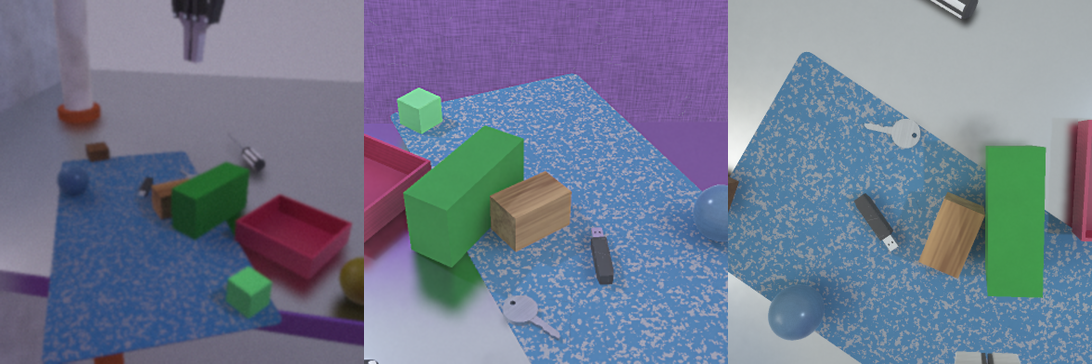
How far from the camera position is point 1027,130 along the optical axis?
27.2 centimetres

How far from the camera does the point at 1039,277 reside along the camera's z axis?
23.0 centimetres

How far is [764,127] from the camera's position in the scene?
0.310m

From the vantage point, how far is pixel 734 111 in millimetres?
315

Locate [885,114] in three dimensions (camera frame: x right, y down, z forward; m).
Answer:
(-0.020, -0.055, 0.290)

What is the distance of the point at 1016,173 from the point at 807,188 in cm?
17.8

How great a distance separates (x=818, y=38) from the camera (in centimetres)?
29.4

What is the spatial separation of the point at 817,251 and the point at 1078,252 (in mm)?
219

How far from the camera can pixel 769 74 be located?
0.305 metres

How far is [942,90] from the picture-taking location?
11.04 inches

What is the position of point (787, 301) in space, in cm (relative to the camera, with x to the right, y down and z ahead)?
(-9.4, 9.2, 28.6)

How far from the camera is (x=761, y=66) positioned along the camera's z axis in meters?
0.305

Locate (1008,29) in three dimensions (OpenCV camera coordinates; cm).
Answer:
(7.6, -11.9, 26.5)

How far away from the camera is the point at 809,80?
298mm
